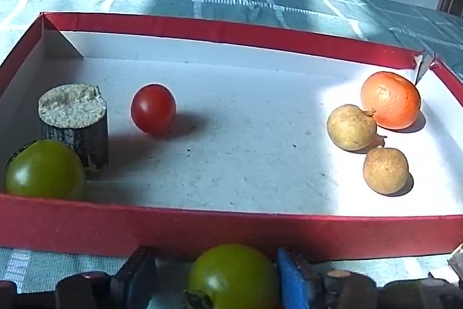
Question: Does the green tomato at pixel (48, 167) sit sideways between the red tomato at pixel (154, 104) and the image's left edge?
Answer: yes

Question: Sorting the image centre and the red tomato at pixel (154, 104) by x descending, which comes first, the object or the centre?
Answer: the centre

